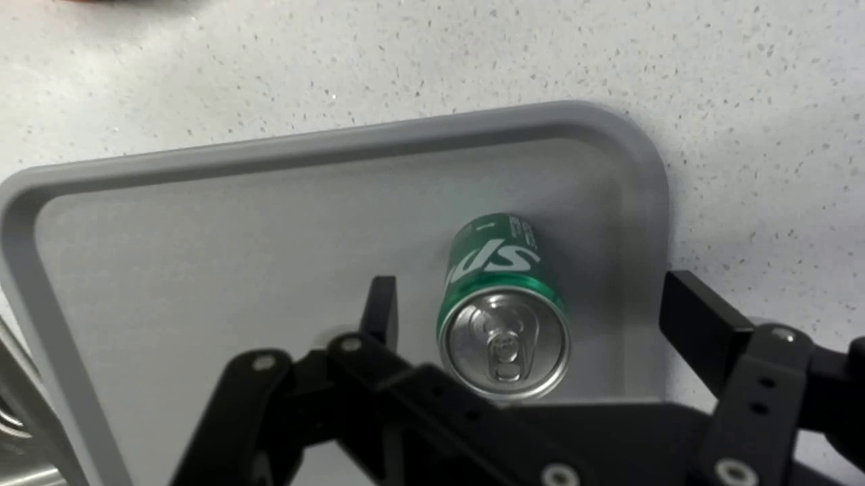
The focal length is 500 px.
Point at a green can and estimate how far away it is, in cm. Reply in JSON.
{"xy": [503, 335], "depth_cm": 19.9}
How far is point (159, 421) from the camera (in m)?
0.358
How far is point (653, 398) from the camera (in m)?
0.312
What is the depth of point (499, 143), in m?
0.272
